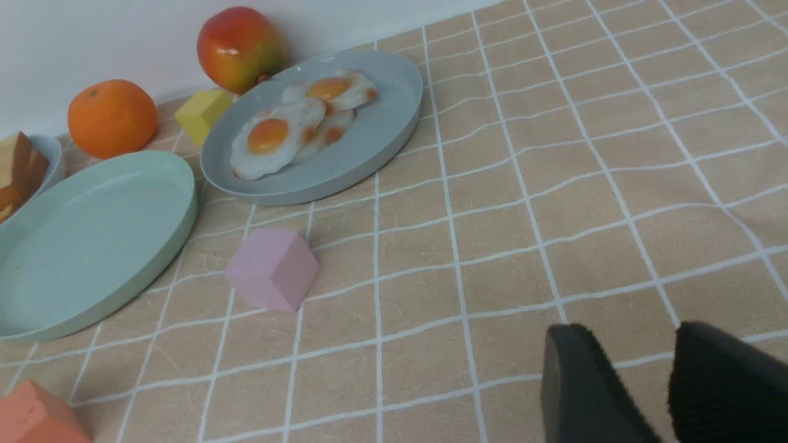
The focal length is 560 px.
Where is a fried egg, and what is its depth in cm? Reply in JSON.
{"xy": [280, 131], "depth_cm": 43.4}
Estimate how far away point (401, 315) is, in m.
0.30
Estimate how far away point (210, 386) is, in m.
0.31
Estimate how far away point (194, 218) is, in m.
0.41
